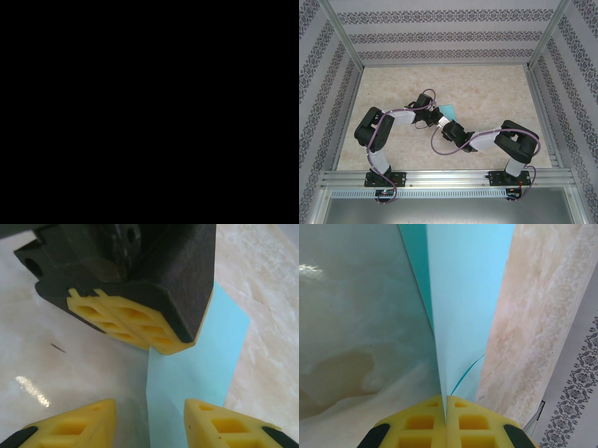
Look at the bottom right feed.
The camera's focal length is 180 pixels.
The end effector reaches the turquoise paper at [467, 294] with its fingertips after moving 0.013 m to the right, 0.044 m up and 0.054 m forward.
